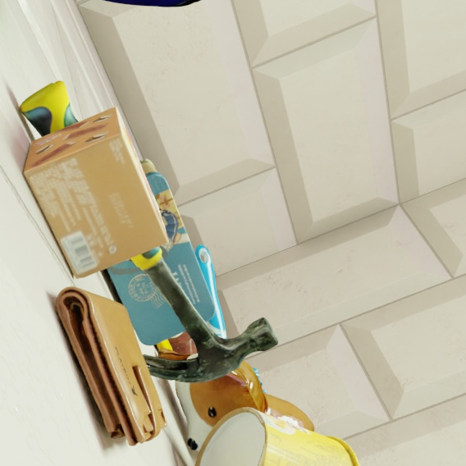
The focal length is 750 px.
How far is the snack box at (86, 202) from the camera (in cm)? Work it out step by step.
Endpoints: (63, 128), (118, 263)
Real size ≈ 11.4 cm
Size in pixels = √((118 − 63)² + (263 − 128)²) = 146 px
Distance = focal length × real size / size in pixels = 750 × 11.4 / 146 = 58.6 cm
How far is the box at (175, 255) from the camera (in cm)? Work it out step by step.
Endpoints: (146, 174), (214, 317)
Real size ≈ 15.6 cm
Size in pixels = √((214 − 146)² + (317 − 174)²) = 158 px
Distance = focal length × real size / size in pixels = 750 × 15.6 / 158 = 74.1 cm
